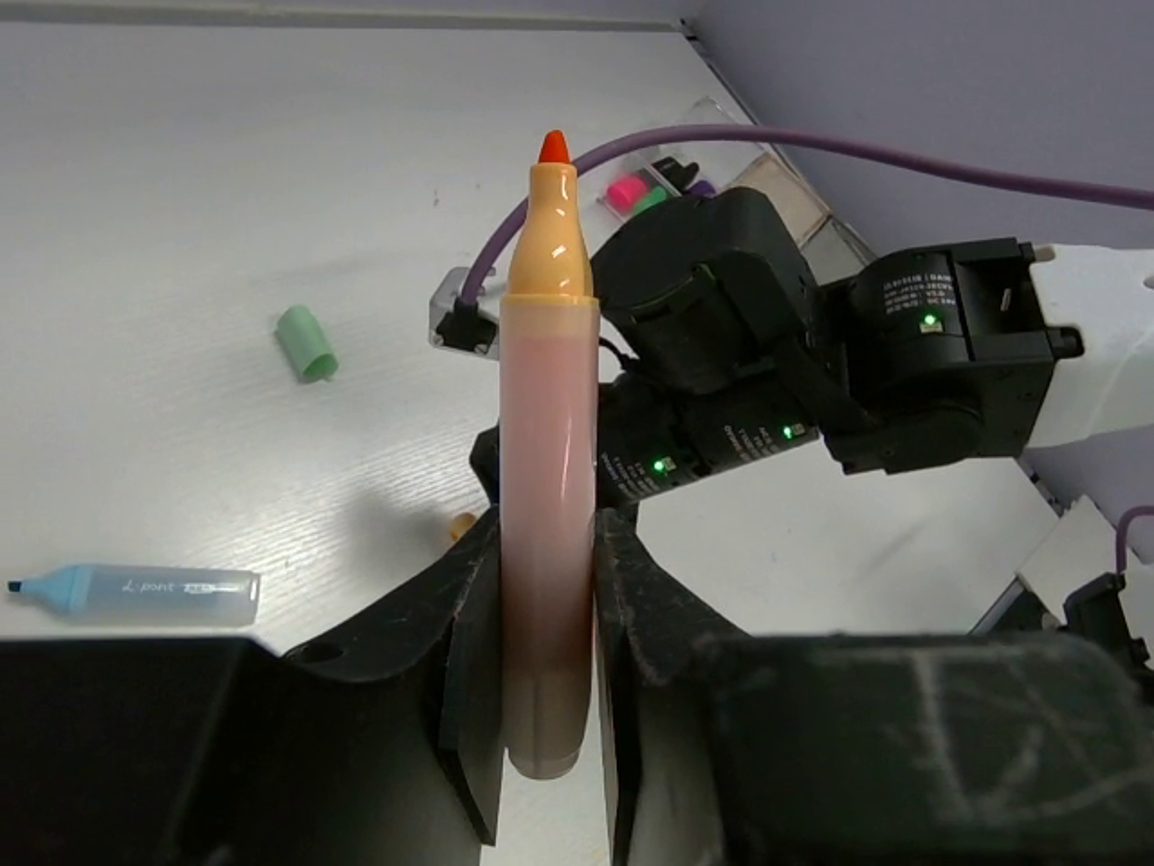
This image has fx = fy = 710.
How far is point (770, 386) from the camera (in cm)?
27.9
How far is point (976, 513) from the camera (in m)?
0.652
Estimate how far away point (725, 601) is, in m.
0.482
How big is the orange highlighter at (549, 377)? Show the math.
Actual span ≈ 10.2 cm
Edges: (549, 134), (549, 778)
Span in pixels = 778 - 134 = 644 px
